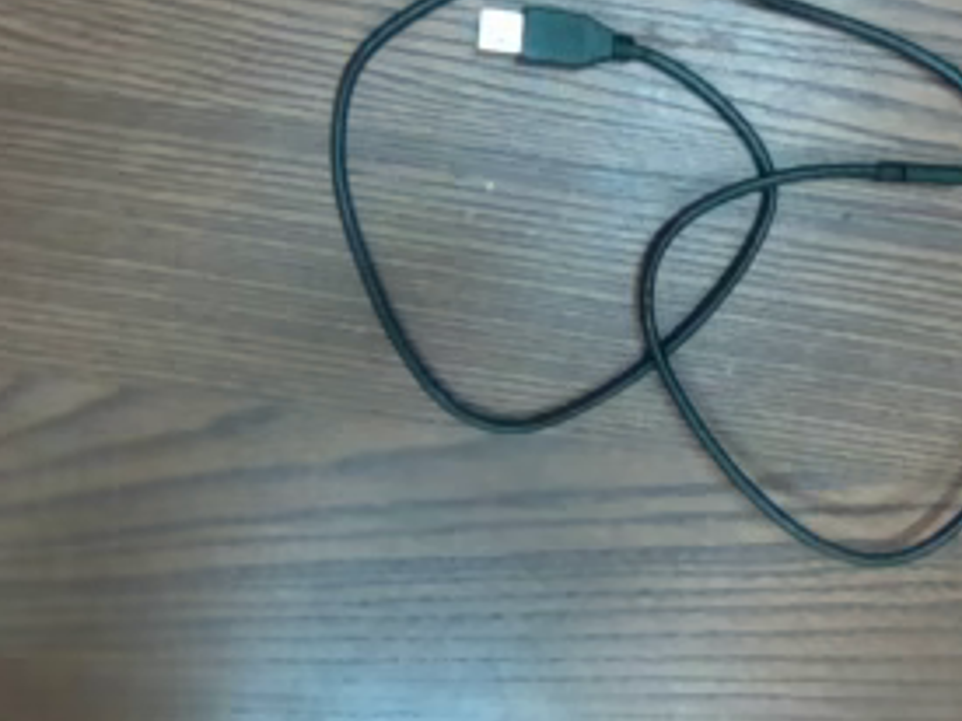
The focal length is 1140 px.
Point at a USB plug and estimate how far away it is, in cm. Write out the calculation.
Pixel: (547, 36)
Edges: (477, 36), (627, 36)
Size in the image = 627 − 477 = 150 px
Real size ≈ 4.6 cm
Depth = focal length × real size / size in the image = 1140 × 4.6 / 150 = 35.0 cm
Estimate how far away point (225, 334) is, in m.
0.365
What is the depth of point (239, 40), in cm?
35.0
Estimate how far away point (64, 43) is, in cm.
34.7
